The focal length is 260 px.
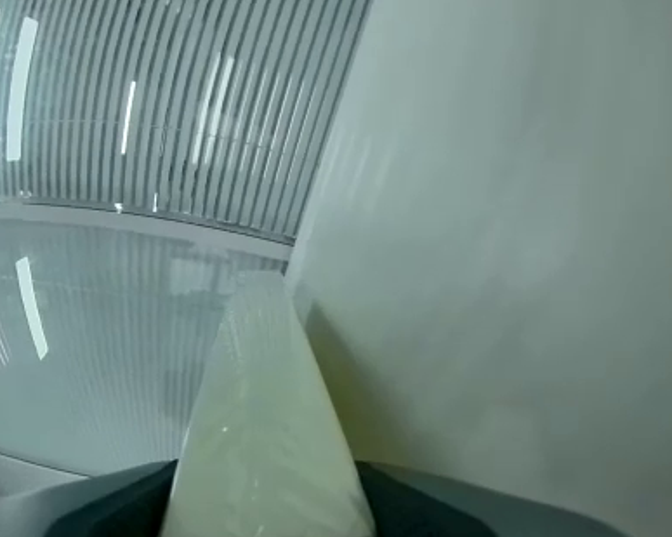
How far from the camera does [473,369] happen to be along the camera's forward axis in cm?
12.3

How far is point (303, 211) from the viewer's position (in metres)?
0.483

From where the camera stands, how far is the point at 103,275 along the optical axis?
0.385 meters

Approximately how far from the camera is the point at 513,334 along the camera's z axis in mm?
110

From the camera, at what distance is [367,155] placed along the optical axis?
0.283m

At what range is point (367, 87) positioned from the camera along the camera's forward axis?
0.311 metres

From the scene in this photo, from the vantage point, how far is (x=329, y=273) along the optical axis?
314mm

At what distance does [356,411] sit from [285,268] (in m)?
0.353

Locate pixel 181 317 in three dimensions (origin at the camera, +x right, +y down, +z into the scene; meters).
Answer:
(-0.318, 0.093, 0.474)

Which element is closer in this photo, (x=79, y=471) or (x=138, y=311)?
(x=138, y=311)

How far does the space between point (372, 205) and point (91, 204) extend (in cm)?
45.9

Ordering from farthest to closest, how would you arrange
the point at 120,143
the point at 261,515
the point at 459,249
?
the point at 120,143, the point at 459,249, the point at 261,515

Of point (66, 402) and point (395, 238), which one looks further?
point (66, 402)

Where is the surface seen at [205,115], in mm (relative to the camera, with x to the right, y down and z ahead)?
(-189, -251, 366)

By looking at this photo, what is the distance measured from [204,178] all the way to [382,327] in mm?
379

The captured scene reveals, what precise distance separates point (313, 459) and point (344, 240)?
0.791 feet

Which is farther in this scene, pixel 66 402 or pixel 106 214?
pixel 66 402

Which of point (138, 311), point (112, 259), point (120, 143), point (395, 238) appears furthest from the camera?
point (138, 311)

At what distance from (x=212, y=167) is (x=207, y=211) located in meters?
0.075

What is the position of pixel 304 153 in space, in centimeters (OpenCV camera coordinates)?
(-4.7, -19.7, 44.5)

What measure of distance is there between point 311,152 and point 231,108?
0.147m

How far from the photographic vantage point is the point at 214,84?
353 millimetres

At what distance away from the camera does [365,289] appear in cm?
23.7
